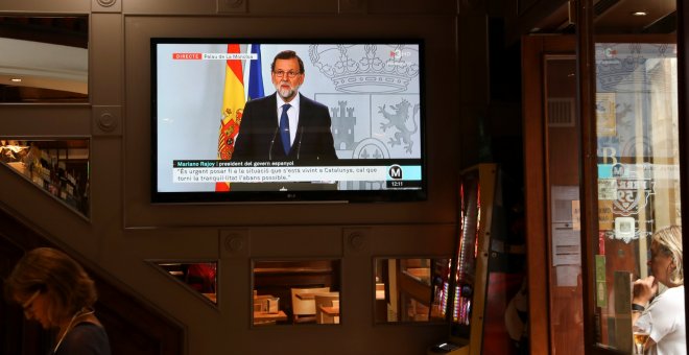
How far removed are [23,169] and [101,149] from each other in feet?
1.80

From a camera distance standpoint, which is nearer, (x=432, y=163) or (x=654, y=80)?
(x=654, y=80)

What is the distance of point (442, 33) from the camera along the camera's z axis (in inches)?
238

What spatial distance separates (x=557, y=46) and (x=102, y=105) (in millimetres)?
3133

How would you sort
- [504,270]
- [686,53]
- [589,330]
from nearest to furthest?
[686,53]
[589,330]
[504,270]

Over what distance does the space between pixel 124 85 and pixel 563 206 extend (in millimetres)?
3120

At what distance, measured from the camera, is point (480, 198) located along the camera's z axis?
208 inches

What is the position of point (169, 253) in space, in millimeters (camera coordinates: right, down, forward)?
(-1228, 531, 5766)

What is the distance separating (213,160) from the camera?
579cm

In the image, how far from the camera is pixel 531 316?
5102 mm

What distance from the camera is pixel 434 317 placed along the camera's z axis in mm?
5957

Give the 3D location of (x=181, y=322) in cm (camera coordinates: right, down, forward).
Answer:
(-114, 101, 574)

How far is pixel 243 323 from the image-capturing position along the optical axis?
5781 mm

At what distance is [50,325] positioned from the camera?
9.12 ft

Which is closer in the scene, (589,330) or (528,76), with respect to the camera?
(589,330)

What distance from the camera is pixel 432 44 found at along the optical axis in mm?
6039

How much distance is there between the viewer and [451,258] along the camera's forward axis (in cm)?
593

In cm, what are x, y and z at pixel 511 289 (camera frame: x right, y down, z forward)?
(106, 72, 524)

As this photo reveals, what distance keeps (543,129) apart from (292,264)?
199cm

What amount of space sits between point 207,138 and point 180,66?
548 mm

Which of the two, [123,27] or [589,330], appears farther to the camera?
[123,27]

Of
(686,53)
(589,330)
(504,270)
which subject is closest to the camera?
(686,53)

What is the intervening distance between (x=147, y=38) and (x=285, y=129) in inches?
46.5
